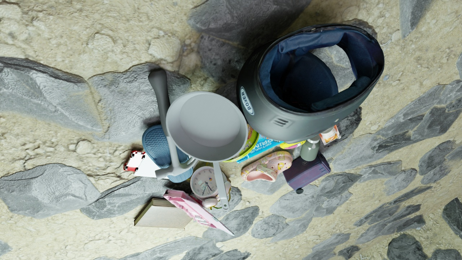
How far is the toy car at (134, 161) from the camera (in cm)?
95.6
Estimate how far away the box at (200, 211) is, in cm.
112.8
